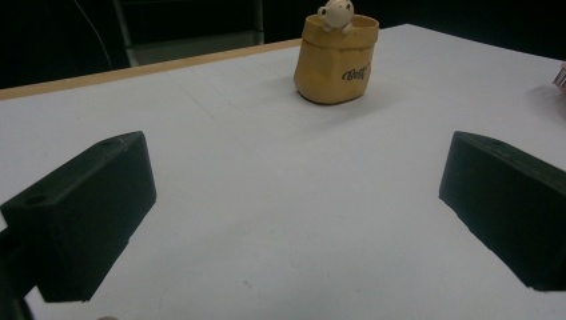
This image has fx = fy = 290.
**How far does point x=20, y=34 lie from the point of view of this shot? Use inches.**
48.9in.

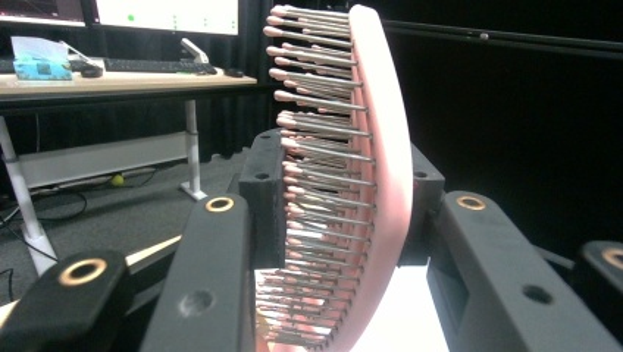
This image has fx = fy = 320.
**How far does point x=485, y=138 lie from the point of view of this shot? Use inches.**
39.5in.

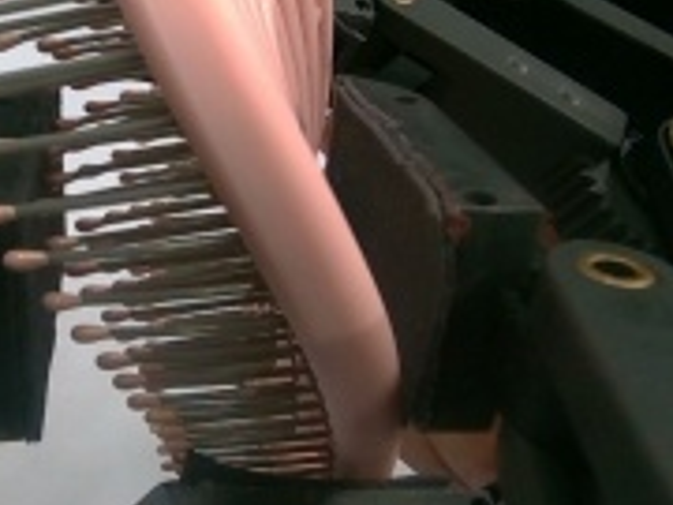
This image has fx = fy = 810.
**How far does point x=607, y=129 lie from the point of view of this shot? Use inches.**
5.8in.

